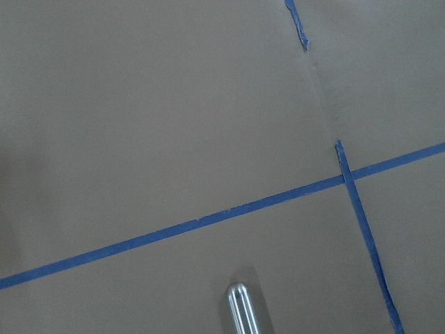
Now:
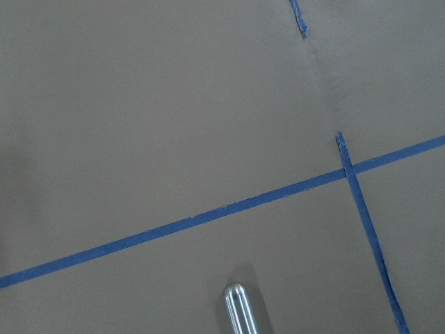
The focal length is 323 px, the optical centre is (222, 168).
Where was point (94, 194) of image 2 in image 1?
[104, 196]
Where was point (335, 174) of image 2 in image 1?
[334, 180]
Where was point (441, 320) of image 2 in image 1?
[435, 321]
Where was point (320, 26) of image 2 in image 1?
[320, 39]
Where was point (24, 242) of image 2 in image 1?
[38, 241]
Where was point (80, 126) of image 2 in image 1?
[92, 131]
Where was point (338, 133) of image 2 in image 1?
[337, 141]
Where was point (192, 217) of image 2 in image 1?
[197, 219]
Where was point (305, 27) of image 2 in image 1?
[306, 40]
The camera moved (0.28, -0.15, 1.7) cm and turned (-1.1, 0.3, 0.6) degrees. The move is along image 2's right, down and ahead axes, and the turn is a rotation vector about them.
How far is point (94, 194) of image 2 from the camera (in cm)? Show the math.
In image 1: (104, 196)
Lens distortion: small
With the camera's turn undone = (104, 196) rotated by (1.1, -0.3, -0.6) degrees = (103, 191)
Disparity in x = 103 - 94 = 9 px, too small to triangulate
Depth: about 31.3 cm
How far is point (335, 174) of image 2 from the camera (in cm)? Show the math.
In image 1: (334, 180)
Lens distortion: small
With the camera's turn undone = (334, 180) rotated by (1.1, -0.3, -0.6) degrees = (332, 173)
Disparity in x = 332 - 335 = -3 px, too small to triangulate
Depth: about 32.9 cm
